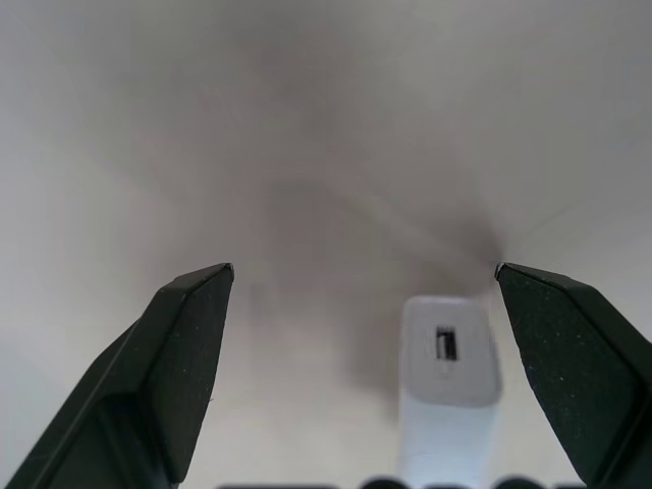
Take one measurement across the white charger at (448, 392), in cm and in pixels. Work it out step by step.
Physical span ≈ 2.2 cm
Endpoints: (401, 392), (500, 394)
Apparent span = √((500 − 401)² + (394 − 392)²) = 99 px
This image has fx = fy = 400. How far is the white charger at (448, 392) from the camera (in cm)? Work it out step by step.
Distance = focal length × physical span ÷ apparent span = 400 × 2.2 ÷ 99 = 8.9 cm
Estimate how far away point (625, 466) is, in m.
0.06
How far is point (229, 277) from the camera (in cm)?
9.6
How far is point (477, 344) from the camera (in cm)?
9.4
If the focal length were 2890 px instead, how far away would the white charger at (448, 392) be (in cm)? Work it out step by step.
Distance = focal length × physical span ÷ apparent span = 2890 × 2.2 ÷ 99 = 64.2 cm
